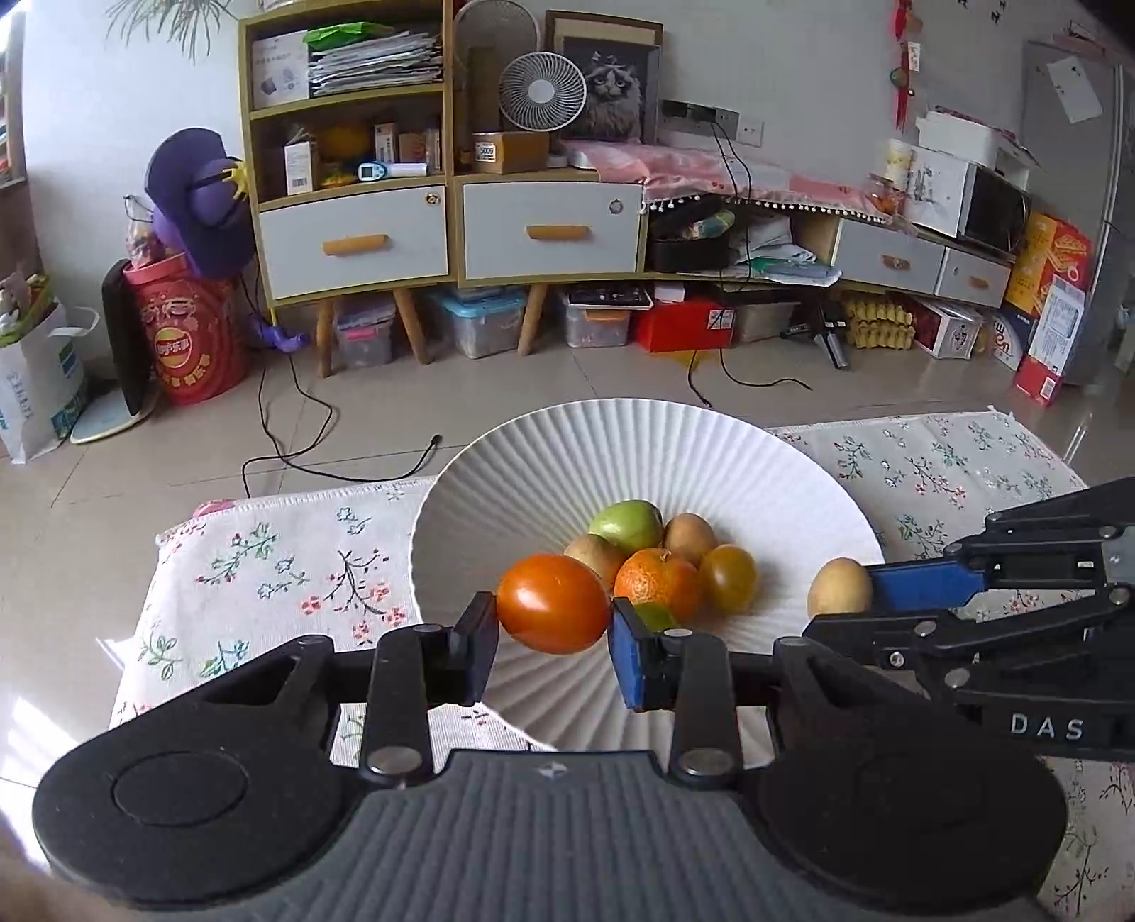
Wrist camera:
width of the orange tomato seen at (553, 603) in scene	32 mm.
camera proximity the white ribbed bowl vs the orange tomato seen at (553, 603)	The orange tomato.
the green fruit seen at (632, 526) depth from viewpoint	234 mm.
